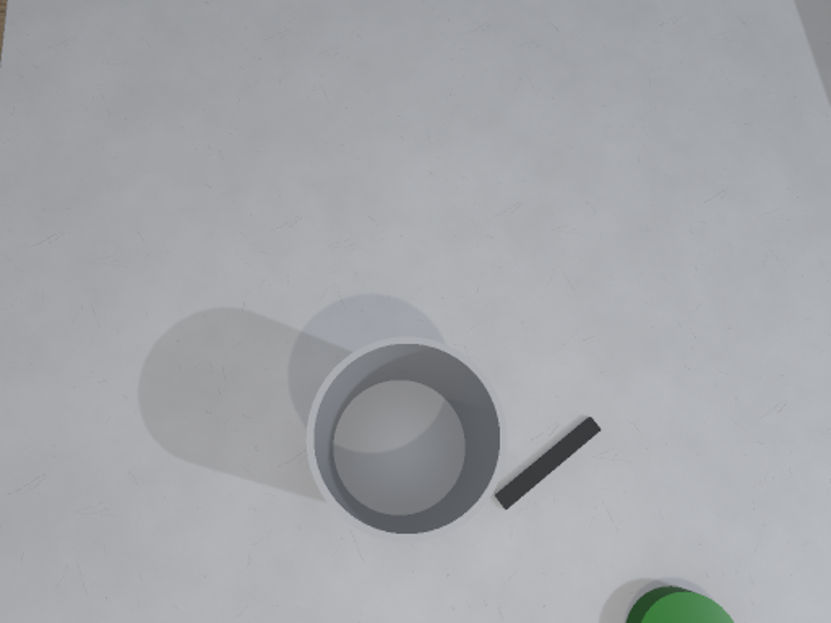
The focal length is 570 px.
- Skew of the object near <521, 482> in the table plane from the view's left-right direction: 37°
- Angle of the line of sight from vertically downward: 16°
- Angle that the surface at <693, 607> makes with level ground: 0°
